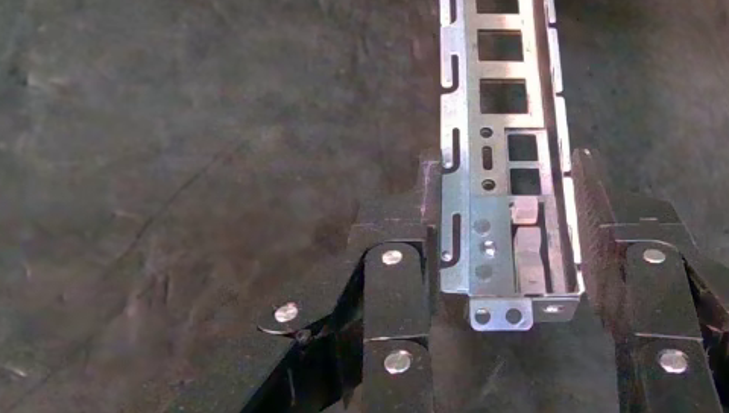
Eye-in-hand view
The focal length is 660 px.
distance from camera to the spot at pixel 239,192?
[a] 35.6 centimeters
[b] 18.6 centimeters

[b] 18.6 centimeters

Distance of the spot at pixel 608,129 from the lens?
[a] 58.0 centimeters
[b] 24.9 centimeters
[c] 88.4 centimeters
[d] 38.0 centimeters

[b] 24.9 centimeters

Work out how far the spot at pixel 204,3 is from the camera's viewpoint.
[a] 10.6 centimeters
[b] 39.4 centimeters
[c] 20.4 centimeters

[c] 20.4 centimeters

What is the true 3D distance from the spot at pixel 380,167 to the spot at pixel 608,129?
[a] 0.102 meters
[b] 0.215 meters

[a] 0.102 meters

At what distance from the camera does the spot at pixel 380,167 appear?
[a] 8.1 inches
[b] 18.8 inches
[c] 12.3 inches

[a] 8.1 inches

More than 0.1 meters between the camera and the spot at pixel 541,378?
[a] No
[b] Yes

[b] Yes

